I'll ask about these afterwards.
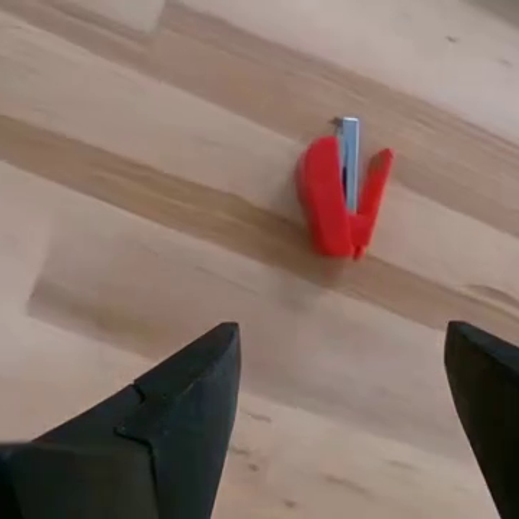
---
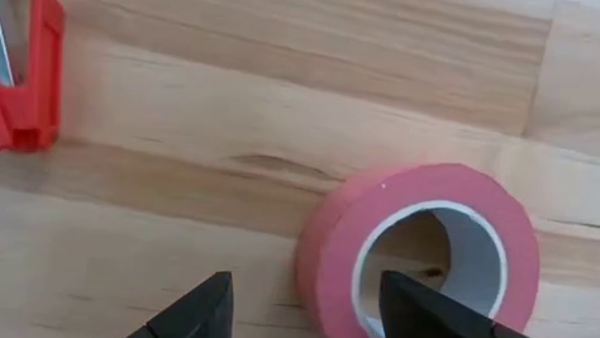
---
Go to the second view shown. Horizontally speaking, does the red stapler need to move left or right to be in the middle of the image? right
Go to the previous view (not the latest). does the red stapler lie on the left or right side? right
